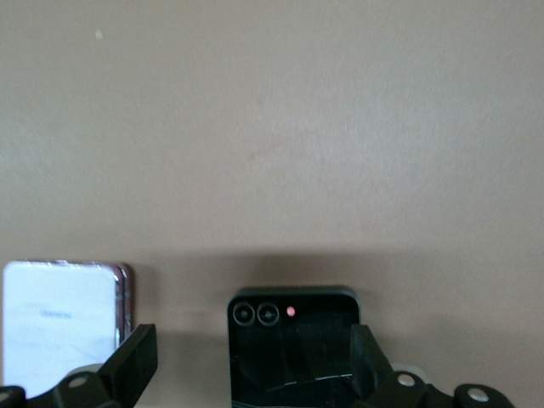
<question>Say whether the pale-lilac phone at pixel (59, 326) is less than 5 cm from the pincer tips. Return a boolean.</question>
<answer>false</answer>
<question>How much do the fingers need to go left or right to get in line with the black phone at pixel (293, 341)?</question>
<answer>Estimate: 2 cm to the right.</answer>
